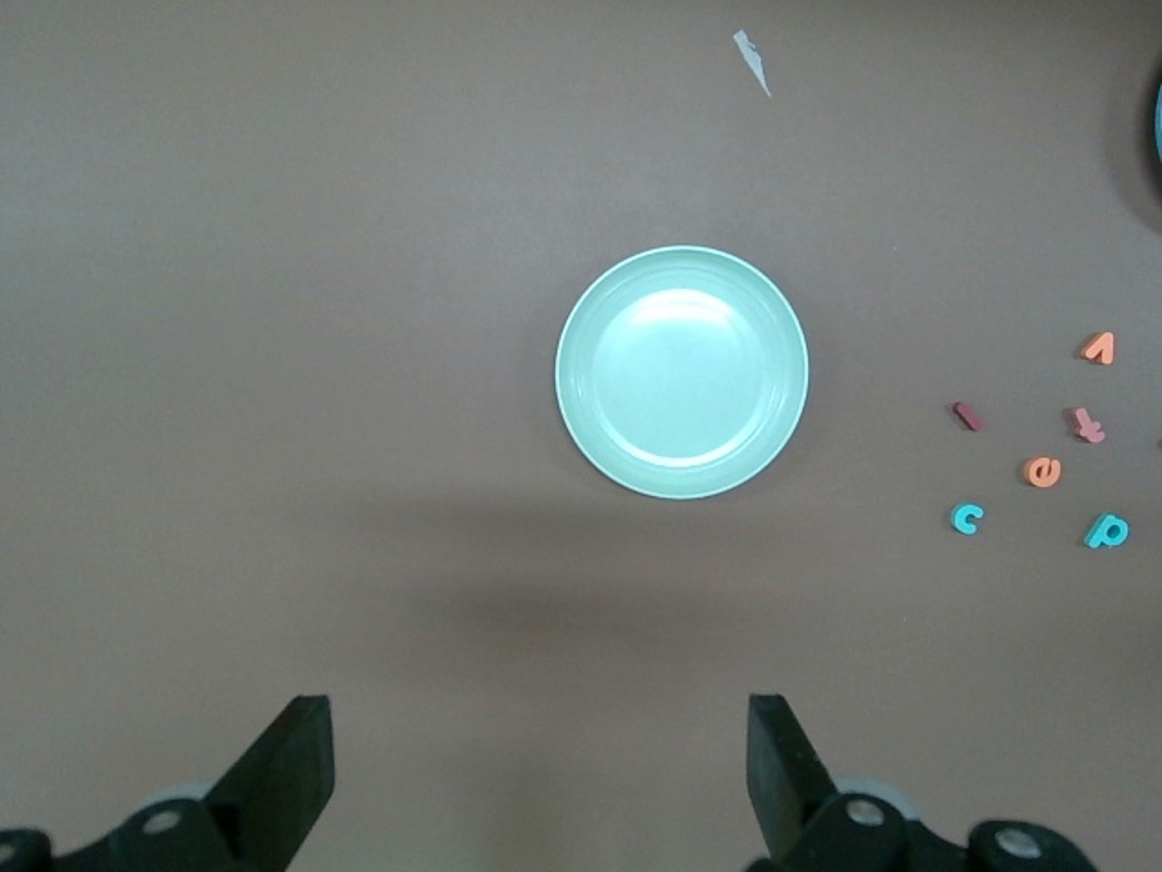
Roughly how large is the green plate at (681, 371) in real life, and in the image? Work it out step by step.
Physical size ≈ 19.9 cm
Opposite edges: (554, 373), (808, 373)
Apparent size = 808 - 554 = 254 px
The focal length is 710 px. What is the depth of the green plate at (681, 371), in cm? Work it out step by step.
Distance from the camera = focal length * physical size / apparent size = 710 * 19.9 / 254 = 55.6 cm
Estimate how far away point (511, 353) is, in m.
0.576
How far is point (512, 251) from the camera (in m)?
0.565
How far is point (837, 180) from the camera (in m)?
0.555
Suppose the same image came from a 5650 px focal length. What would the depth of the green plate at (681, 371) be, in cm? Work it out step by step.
Distance from the camera = focal length * physical size / apparent size = 5650 * 19.9 / 254 = 442.7 cm
